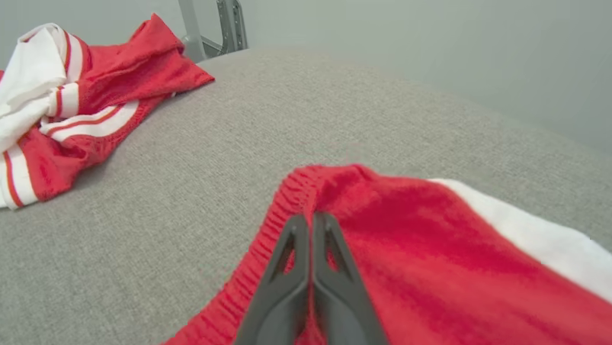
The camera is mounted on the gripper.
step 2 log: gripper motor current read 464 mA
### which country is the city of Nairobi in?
Nairobi is in Kenya.

### How far do you reckon the spot at (171, 104) is from the spot at (5, 192), in mm? No need to be exact.
144 millimetres

### From the red garment at pixel (465, 320), how far is the spot at (478, 49), in mm? No need to be exact.
556 millimetres

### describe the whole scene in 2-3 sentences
Dark gripper fingers are in front of a red cloth with a white section, which lies on a grey textured surface. A crumpled red and white striped cloth sits at the upper left. Behind the surface is a plain pale wall, with a bit of metal hardware near the top left.

### Is the red garment at pixel (465, 320) further back in the scene than the spot at (472, 146)?
no

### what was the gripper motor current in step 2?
It read 464 mA.

### Next, the distance between the spot at (165, 88) and the spot at (472, 146). In mm, please. No need to be exact.
248 millimetres

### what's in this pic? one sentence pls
A gripper is at a piece of red and white fabric on a grey surface, with another red and white bundle off to the left.

